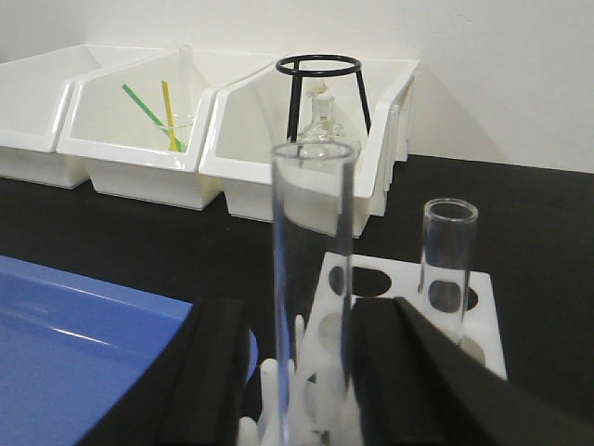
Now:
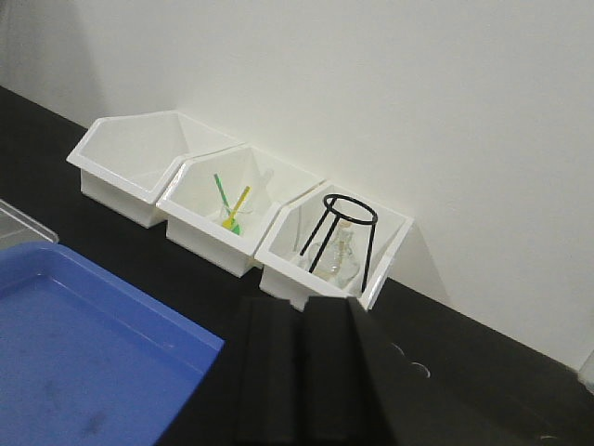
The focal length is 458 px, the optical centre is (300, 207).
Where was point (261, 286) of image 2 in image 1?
[230, 212]
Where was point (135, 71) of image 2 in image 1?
[24, 15]
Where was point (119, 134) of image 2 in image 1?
[5, 86]
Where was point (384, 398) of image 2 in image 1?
on the gripper
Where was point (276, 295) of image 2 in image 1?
[253, 217]
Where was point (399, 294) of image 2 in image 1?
[432, 168]
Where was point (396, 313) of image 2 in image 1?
[433, 191]
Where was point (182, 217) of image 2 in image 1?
[92, 154]
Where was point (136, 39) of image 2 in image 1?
out of view
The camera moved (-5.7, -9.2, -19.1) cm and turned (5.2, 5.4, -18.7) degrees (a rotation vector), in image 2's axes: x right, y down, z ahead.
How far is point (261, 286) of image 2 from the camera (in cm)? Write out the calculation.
Match in image 1: (230, 212)
Lens distortion: small
Corrected for the turn = (230, 212) rotated by (-5.2, -5.4, 18.7) degrees = (181, 223)
Parallax in x = 181 - 261 = -80 px
Pixels from centre = 181 - 300 = -119 px
Depth = (focal length * move right - pixels from centre * move ahead) / parallax = (458 * (-5.7) - (-119) * (-19.1)) / (-80) = (-2610.6 - 2272.9) / (-80) = -4883.5 / (-80) = 61.0 cm
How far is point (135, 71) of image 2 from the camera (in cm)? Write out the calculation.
Match in image 1: (24, 15)
Lens distortion: small
Corrected for the turn = (24, 15) rotated by (-5.2, -5.4, 18.7) degrees = (48, -33)
Parallax in y = -33 - 71 = -104 px
Pixels from centre = -33 - 207 = -240 px
Depth = (focal length * move down - pixels from centre * move ahead) / parallax = (458 * (-9.2) - (-240) * (-19.1)) / (-104) = (-4213.6 - 4584) / (-104) = -8797.6 / (-104) = 84.6 cm
